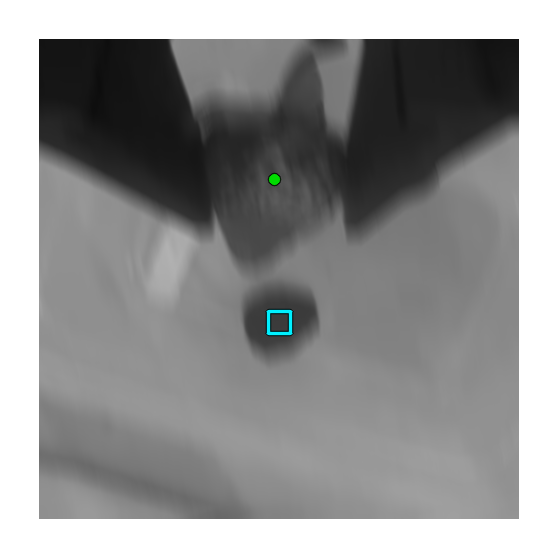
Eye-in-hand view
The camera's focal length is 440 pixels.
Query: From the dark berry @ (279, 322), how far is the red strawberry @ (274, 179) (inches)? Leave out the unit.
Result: 2.8
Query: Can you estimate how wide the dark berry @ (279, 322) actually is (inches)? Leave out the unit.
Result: 1.0
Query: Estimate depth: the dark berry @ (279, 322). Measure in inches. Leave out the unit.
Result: 5.9
